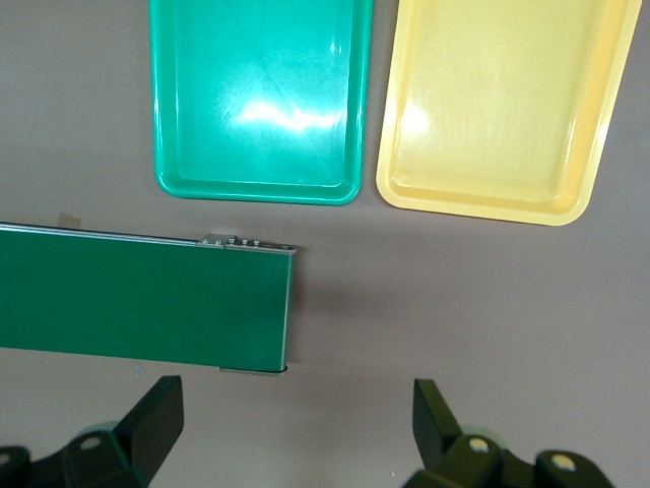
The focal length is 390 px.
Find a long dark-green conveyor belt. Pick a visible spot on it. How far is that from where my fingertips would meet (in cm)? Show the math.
Where the fingertips would meet: pixel (301, 388), depth ≈ 16.4 cm
Long dark-green conveyor belt: pixel (142, 299), depth ≈ 46.2 cm
Ahead = object depth - fingertip depth = 46.2 - 16.4 = 29.8 cm
Right of the fingertips ≈ -20.8 cm
Down from the fingertips ≈ 0.4 cm
Straight-line distance = √(ahead² + right² + down²) = √(29.8² + (-20.8)² + 0.4²) = 36.3 cm
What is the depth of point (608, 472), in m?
0.589
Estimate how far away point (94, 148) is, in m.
0.496
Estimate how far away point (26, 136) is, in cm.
49.3
